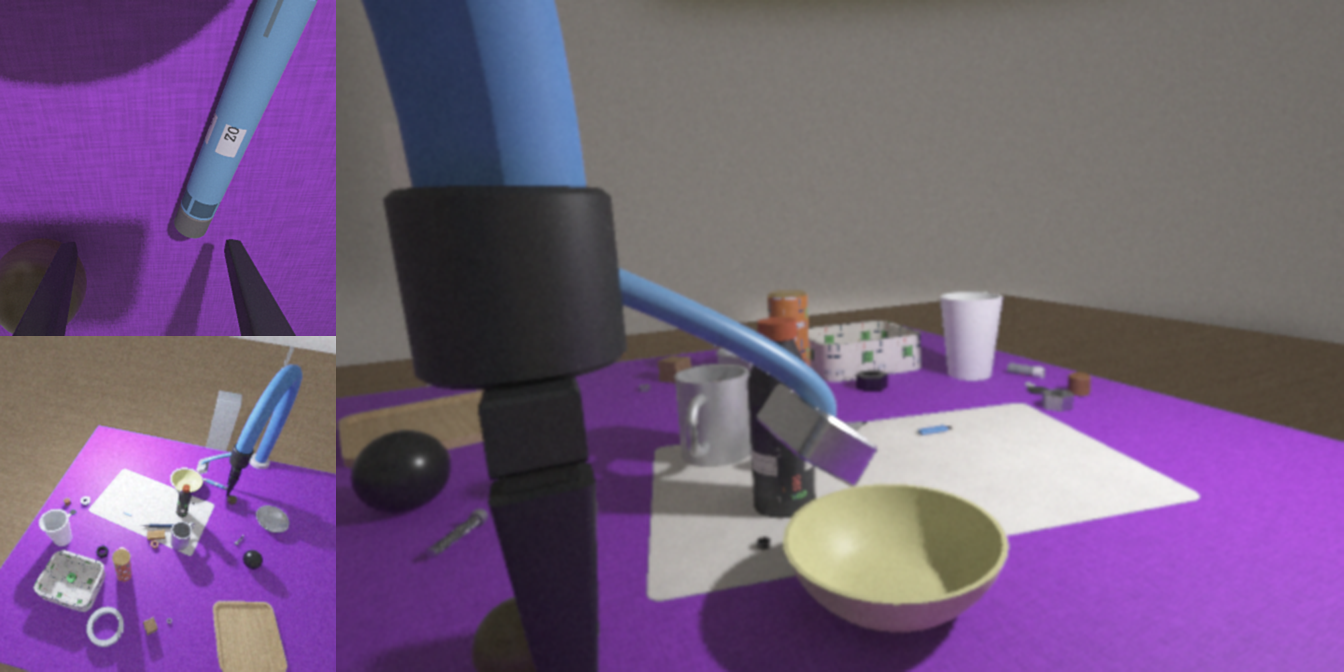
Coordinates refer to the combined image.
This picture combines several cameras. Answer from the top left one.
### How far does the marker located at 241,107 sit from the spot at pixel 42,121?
~3 in

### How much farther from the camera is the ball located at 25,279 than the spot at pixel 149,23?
~1 in

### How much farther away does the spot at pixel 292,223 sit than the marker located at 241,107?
~2 in

